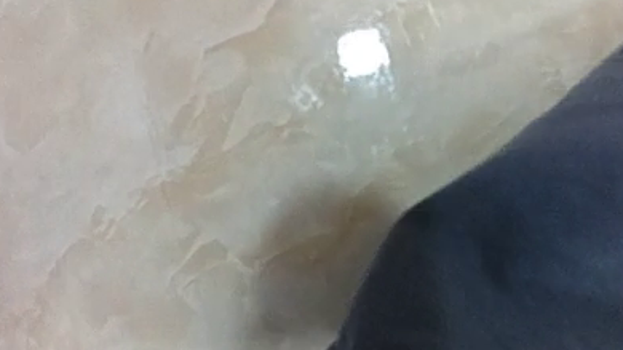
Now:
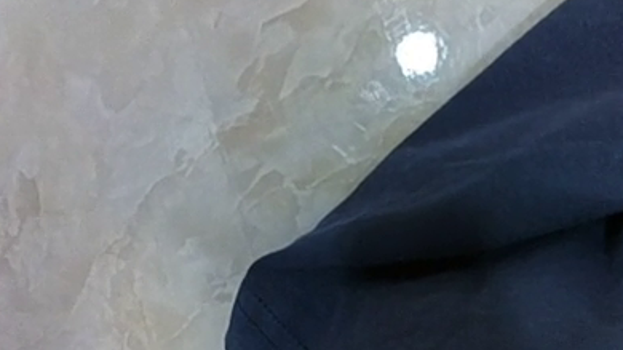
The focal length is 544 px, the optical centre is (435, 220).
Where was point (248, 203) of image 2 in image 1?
[182, 279]
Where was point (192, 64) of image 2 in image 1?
[115, 98]
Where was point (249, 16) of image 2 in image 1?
[189, 39]
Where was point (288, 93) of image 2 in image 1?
[234, 143]
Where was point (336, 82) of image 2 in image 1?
[296, 132]
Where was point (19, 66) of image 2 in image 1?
out of view
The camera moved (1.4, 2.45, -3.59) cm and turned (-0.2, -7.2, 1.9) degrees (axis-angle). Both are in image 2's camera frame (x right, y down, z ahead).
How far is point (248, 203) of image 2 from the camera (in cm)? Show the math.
In image 1: (182, 279)
Lens distortion: too large to triangulate
Estimated depth ≈ 18.7 cm
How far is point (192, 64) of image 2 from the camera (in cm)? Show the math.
In image 1: (115, 98)
Lens distortion: too large to triangulate
Estimated depth ≈ 18.0 cm
